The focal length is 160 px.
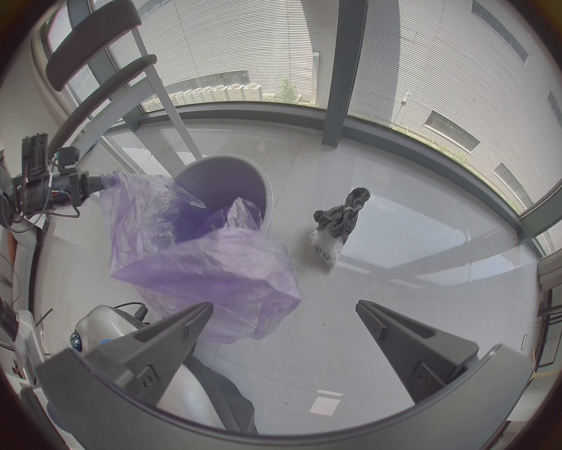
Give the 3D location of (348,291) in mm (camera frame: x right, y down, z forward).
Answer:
(177, 174, 374)

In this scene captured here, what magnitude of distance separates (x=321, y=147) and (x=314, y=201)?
261 millimetres

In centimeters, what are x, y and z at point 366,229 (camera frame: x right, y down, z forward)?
(25.6, 1.3, 43.4)

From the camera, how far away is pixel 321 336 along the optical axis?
33.6 cm

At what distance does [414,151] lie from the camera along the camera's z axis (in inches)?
19.28

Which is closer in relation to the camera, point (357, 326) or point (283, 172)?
point (357, 326)

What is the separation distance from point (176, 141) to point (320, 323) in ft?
3.330

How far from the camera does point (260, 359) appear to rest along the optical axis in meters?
0.323

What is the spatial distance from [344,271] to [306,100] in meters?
0.701

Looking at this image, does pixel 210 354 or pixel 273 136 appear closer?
pixel 210 354

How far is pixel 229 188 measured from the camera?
0.335 meters

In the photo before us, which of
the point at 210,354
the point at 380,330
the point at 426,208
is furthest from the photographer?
the point at 426,208

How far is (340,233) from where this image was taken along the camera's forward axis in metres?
0.303

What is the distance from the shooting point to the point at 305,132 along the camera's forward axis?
616 mm

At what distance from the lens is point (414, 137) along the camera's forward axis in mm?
495

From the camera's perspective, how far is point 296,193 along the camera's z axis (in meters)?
0.499

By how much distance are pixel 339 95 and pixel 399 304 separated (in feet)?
2.112

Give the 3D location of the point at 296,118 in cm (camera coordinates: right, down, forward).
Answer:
(6.8, -46.4, 59.8)

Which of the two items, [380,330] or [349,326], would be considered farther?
[349,326]

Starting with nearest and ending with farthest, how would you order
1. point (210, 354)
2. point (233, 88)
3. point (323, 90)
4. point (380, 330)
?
point (380, 330) < point (210, 354) < point (323, 90) < point (233, 88)

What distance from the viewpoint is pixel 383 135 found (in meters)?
0.519

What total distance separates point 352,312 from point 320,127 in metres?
0.691

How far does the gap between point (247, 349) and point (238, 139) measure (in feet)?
2.511
